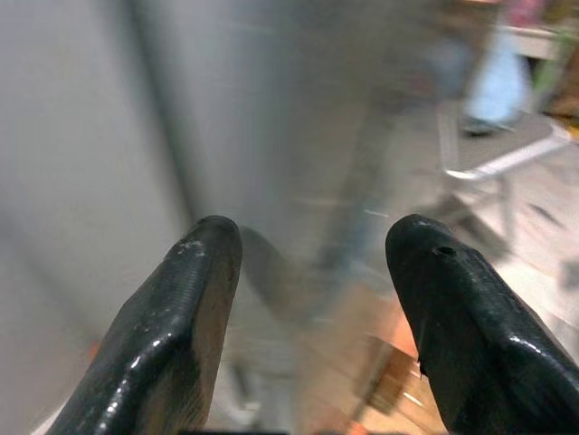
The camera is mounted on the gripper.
distance from camera to point x=488, y=130 in centimetres? Return JSON.
=> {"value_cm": 83.4}
How far into the scene is point x=454, y=299, counting from the camera in centimetres? Return JSON.
=> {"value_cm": 6.6}
Now determine: point x=412, y=273 or point x=469, y=121, which is farther from the camera? Return JSON.
=> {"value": "point x=469, y=121"}
How far does point x=403, y=240 lie from the point of view of this shot in centimetres? Return JSON.
=> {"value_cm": 8.9}
